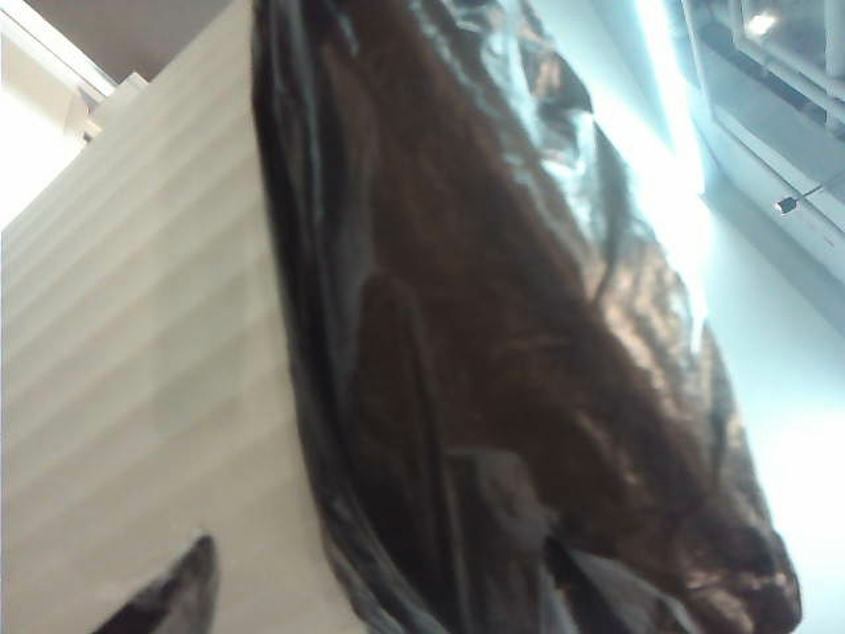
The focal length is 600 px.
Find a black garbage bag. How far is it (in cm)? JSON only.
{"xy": [523, 441], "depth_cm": 9.1}
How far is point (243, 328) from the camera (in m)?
0.116
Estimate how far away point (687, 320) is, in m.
0.096
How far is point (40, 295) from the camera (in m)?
0.141
